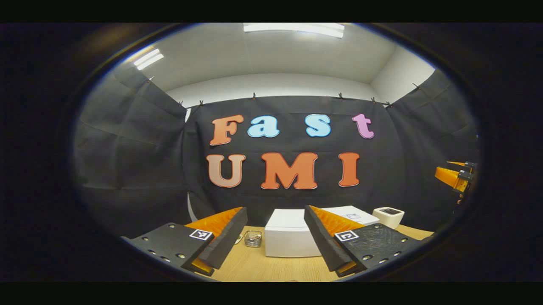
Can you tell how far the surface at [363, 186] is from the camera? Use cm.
Approx. 68.6 cm.
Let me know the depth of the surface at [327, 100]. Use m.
Approx. 0.902 m.
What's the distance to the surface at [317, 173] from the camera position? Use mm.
Approx. 827 mm.
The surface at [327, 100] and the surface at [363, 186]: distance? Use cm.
Approx. 74.4 cm.
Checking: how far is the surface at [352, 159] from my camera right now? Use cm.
Approx. 78.4 cm.
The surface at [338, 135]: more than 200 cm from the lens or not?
Nope.
